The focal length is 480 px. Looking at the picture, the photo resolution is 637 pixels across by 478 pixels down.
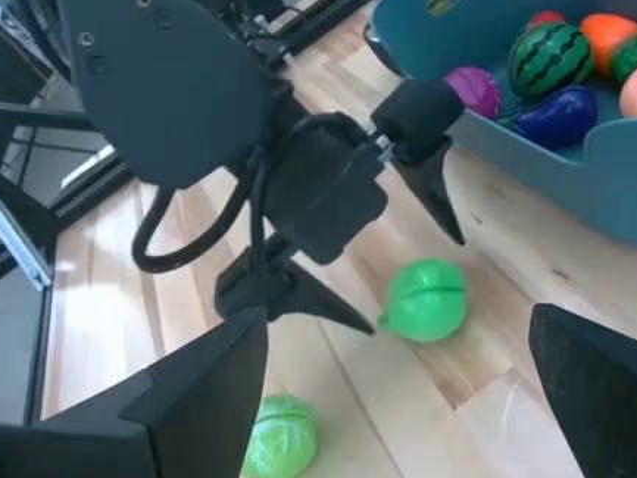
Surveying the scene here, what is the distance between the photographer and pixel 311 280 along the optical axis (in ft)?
0.958

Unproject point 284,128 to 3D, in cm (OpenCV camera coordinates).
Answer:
(-1.6, -5.3, 23.2)

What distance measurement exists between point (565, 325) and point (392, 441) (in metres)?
0.210

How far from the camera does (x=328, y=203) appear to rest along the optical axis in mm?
219

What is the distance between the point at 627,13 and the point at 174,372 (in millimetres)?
426

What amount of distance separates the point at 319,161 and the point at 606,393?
16.3 centimetres

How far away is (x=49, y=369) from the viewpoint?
500mm

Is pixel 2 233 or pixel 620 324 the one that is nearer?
pixel 620 324

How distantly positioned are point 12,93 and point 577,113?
4788 mm

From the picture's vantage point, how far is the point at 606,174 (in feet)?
0.711

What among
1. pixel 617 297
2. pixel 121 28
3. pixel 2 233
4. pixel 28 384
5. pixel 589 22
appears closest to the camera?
pixel 121 28

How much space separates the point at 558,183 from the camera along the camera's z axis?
268mm

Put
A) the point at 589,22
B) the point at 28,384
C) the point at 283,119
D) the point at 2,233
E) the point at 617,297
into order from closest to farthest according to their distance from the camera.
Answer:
1. the point at 283,119
2. the point at 617,297
3. the point at 589,22
4. the point at 28,384
5. the point at 2,233

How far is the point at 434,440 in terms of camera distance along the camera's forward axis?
0.260m

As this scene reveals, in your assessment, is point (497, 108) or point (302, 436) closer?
point (302, 436)

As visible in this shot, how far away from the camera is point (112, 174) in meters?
0.699

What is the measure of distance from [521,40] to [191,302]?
35.5cm

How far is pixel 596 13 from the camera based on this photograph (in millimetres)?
371

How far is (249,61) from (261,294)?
13.7 centimetres

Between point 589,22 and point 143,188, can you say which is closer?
point 589,22

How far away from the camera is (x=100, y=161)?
0.748 metres

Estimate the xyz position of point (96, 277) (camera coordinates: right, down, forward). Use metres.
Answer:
(-0.254, 0.044, 0.569)

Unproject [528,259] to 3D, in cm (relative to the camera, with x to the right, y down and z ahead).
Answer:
(13.6, 1.3, 29.8)
